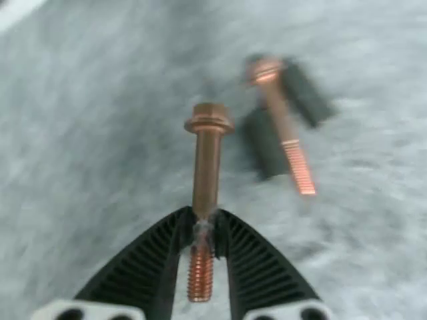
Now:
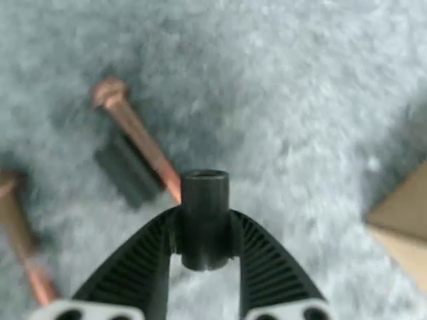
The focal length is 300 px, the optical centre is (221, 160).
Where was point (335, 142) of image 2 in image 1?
out of view
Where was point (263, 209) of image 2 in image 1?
[383, 197]
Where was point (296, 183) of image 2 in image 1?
[414, 176]
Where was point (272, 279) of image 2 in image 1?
on the gripper
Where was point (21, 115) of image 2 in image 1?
[181, 84]
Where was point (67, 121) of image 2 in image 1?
[217, 94]
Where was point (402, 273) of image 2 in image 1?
out of view
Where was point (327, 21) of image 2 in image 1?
out of view
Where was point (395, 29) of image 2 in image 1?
out of view
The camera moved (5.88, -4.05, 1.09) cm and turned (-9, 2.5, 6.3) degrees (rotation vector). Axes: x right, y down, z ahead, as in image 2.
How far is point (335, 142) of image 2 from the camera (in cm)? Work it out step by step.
In image 1: out of view, so can't triangulate
Depth by eye ≈ 16.2 cm
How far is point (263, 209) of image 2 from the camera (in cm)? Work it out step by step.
In image 1: (383, 197)
Lens distortion: small
Without the rotation = (383, 197) rotated by (9, -2.5, -6.3) degrees = (367, 133)
Shift in x = 367 − 263 = 104 px
Pixels from centre = 367 − 221 = 146 px
Depth = (focal length × move right − pixels from centre × move ahead) ÷ shift = (300 × 5.88 − 146 × 1.09) ÷ 104 = (1764 − 159.14) ÷ 104 = 1604.86 ÷ 104 = 15.4 cm
